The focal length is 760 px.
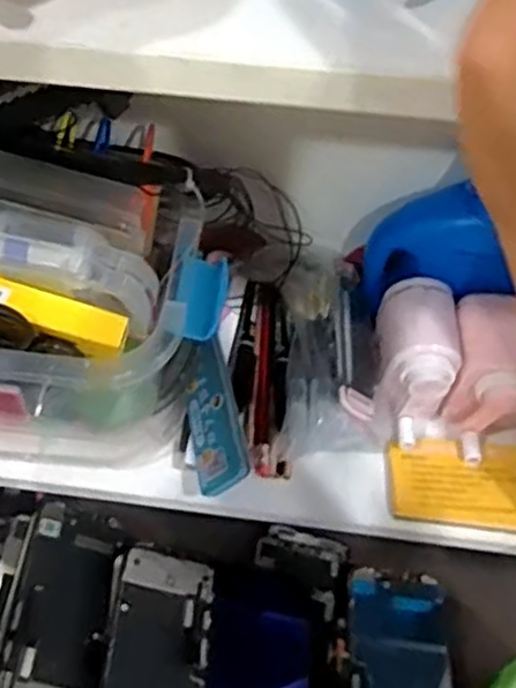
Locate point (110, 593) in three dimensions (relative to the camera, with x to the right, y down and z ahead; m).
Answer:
(-0.104, 0.174, 0.553)

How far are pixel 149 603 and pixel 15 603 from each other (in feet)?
0.305

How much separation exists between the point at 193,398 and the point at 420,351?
153 millimetres

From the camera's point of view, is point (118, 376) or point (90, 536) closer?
point (118, 376)

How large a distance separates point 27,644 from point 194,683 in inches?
4.52

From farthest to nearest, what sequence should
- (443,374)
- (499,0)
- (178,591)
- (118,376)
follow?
(178,591) → (443,374) → (118,376) → (499,0)

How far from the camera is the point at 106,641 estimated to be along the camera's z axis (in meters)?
0.538

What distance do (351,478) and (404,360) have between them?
9.5 centimetres

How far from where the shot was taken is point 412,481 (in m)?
0.532

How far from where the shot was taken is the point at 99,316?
40.9cm

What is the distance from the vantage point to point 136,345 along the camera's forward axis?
43.9 centimetres

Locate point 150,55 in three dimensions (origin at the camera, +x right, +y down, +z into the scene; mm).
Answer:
(-34, -92, 233)

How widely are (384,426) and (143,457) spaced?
0.165 meters

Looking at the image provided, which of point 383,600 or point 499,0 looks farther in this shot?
point 383,600

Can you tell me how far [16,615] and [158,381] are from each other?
7.34 inches

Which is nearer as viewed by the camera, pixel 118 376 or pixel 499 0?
pixel 499 0

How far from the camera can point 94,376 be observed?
0.438 meters

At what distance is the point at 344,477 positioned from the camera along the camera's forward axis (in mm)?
547

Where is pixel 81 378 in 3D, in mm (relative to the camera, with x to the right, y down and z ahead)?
(-102, 20, 438)

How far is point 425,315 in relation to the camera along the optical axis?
51.5 cm

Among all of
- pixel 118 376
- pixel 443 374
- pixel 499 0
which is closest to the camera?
pixel 499 0

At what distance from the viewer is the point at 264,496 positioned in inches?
20.99

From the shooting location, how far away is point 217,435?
0.501 meters
